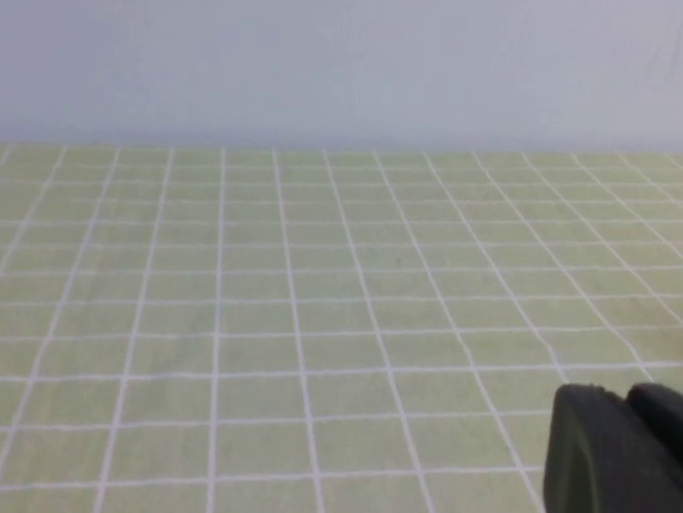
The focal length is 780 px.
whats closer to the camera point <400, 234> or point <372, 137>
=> Point <400, 234>.
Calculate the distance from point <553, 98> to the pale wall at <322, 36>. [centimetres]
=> 24.1 cm.
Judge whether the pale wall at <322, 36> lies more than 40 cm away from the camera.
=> Yes.
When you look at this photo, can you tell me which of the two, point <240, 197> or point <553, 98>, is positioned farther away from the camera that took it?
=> Point <553, 98>.
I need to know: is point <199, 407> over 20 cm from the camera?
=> Yes.
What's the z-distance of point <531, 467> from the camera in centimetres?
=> 37.6 cm.
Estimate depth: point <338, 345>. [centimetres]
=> 46.0 cm.
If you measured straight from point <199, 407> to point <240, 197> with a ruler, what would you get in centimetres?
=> 28.9 cm.
